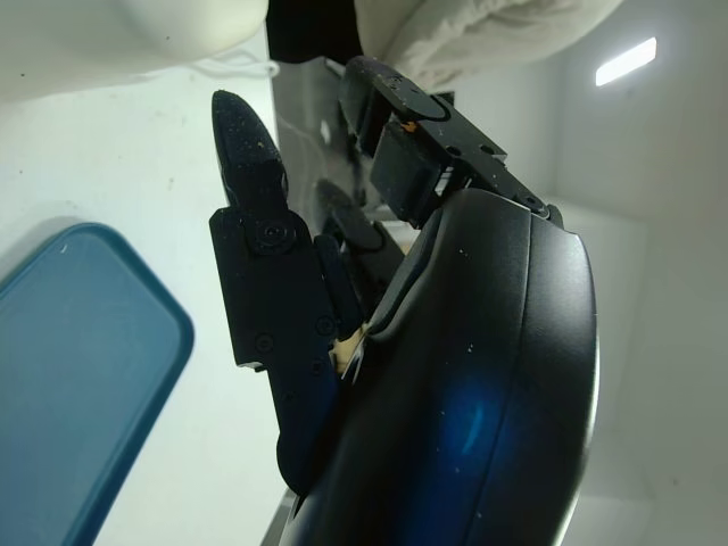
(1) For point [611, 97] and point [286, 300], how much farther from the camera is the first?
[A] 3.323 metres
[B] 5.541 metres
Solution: A
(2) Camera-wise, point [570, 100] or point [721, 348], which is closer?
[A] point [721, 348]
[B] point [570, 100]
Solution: A
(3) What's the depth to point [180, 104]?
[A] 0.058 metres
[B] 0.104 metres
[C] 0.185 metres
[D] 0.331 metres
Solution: D
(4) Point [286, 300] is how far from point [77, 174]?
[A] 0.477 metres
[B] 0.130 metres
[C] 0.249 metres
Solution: C
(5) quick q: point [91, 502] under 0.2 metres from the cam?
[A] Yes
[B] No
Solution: B
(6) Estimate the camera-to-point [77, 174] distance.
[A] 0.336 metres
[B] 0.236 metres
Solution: B
